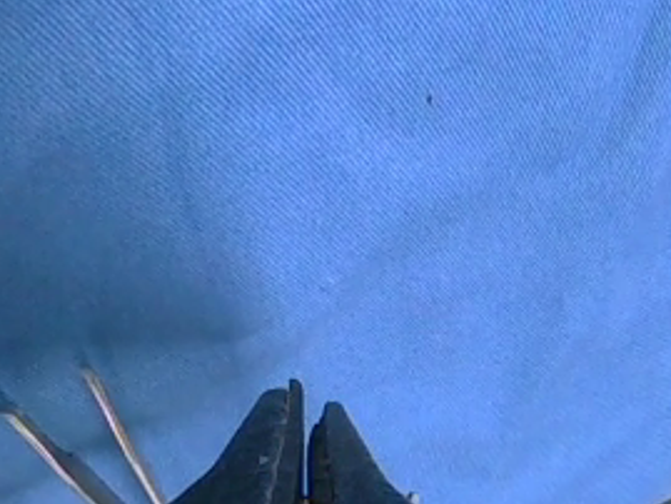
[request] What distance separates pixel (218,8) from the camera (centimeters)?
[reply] Its depth is about 12 centimeters.
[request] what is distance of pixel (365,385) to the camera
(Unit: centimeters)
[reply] 19 centimeters, roughly.
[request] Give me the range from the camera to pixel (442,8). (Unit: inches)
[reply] Maybe 5 inches.
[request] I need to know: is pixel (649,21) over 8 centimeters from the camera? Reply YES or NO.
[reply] YES
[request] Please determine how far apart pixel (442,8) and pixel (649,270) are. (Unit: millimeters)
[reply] Just about 99 millimeters.
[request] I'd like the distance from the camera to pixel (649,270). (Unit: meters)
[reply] It's 0.21 meters away.
